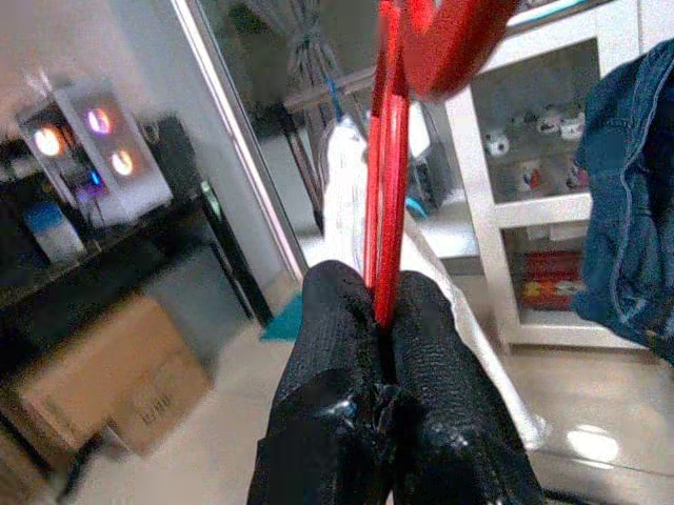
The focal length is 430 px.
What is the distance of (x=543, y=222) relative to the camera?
96.6 centimetres

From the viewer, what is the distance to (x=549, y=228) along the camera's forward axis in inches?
39.85

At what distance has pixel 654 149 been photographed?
426 mm

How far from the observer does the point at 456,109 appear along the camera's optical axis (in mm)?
921

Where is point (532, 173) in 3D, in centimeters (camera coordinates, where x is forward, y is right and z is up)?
(100.1, 46.1, 18.1)

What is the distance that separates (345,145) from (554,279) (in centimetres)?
82.9

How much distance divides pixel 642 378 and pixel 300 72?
1241mm

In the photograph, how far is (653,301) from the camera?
17.77 inches

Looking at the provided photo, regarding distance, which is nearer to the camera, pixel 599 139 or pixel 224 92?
pixel 599 139

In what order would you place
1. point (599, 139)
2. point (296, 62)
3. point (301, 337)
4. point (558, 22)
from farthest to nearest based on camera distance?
point (296, 62) > point (558, 22) > point (599, 139) > point (301, 337)

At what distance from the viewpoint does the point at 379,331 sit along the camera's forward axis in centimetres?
7.6

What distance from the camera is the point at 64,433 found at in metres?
1.182

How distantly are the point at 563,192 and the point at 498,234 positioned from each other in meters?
0.171

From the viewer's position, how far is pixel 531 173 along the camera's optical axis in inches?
39.41

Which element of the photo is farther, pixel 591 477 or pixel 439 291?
pixel 591 477

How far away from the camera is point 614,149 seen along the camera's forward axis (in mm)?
469

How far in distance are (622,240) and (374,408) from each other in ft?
1.689

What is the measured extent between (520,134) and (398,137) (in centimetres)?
107.1

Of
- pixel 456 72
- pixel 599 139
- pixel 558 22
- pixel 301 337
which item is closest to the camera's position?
pixel 456 72

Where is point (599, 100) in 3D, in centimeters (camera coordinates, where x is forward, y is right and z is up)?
(48.5, 30.2, 17.2)

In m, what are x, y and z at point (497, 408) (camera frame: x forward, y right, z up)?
(0.063, 0.024, -0.024)

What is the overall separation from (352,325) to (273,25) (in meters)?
1.358
